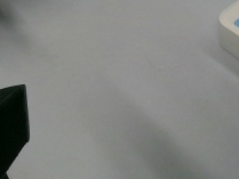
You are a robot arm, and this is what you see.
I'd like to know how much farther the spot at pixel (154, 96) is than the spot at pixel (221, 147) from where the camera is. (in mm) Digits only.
35
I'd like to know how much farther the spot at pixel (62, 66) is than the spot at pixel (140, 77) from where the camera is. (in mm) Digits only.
38
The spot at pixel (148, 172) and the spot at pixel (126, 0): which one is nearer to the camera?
spot at pixel (148, 172)
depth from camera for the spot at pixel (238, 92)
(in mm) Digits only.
179
